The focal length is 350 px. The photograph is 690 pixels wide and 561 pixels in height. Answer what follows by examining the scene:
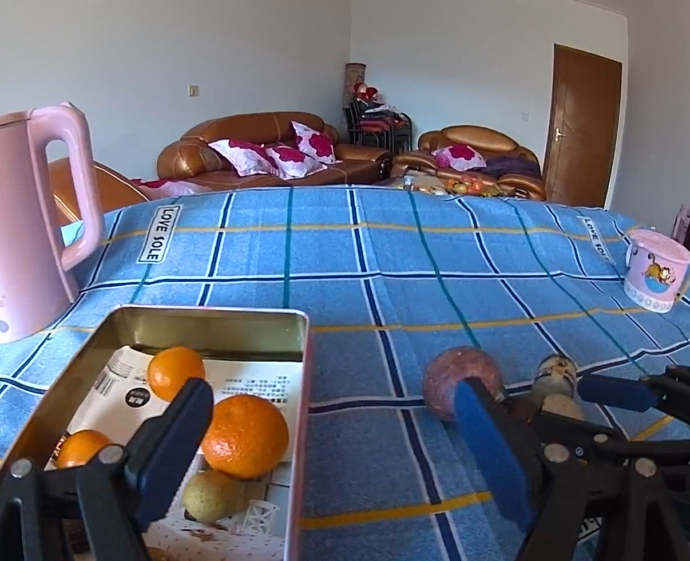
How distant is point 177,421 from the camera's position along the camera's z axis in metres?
0.08

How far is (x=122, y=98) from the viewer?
1.75 meters

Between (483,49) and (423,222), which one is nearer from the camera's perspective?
(423,222)

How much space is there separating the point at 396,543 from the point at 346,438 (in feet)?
0.23

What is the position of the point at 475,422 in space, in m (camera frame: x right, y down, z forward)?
(0.039, 0.042, 0.093)

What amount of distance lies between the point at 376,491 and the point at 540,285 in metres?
0.30

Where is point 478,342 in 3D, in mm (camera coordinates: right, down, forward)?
(111, 51, 275)

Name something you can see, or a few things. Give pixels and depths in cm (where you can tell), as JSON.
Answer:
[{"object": "pink kettle", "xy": [16, 223]}, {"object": "small greenish-yellow fruit", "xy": [212, 495], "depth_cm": 12.8}, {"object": "largest", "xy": [245, 436], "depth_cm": 14.8}, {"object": "pink tin", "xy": [305, 412], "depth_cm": 16.2}]

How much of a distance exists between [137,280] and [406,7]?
4.65 m

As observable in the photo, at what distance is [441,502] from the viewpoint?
0.15 m

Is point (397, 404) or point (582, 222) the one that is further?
point (582, 222)

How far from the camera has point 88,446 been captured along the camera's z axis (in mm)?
127

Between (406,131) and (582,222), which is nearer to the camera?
(582,222)

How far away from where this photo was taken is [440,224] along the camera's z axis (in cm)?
41.9

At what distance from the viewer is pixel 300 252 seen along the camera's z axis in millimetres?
366

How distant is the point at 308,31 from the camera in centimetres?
311.7

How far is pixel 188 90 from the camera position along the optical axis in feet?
7.22

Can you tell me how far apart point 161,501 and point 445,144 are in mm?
3931
